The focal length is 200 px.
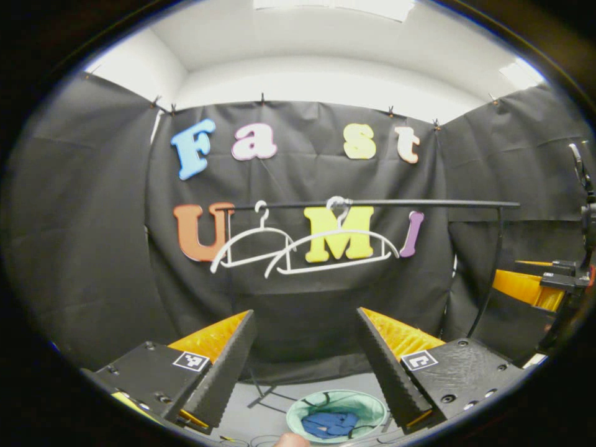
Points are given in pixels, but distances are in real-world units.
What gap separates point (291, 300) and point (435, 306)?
88.4 cm

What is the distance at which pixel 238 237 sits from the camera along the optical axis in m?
0.488

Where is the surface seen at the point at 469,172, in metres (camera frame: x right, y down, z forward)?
(0.894, -0.315, 0.712)

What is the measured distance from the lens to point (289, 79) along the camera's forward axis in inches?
33.79

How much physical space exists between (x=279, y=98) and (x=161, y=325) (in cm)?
145.8

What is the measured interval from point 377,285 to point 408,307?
0.987 ft

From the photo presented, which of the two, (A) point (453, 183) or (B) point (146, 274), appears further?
(A) point (453, 183)

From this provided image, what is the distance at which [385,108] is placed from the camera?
833mm

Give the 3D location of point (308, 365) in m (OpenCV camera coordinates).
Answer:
(0.053, 0.995, 0.926)

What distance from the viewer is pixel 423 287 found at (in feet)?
2.970

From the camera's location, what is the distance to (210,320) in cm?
84.5

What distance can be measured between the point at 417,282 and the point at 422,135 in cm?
95.8

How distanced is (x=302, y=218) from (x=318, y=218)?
0.233ft

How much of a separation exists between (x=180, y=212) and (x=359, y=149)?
921 mm

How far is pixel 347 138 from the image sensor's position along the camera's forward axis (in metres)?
0.868

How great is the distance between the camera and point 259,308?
2.792ft

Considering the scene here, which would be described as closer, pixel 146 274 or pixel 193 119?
pixel 146 274

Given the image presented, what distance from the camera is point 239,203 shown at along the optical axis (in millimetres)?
841

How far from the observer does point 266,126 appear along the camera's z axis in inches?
33.47

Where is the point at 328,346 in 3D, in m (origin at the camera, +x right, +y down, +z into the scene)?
(0.162, 0.796, 0.915)
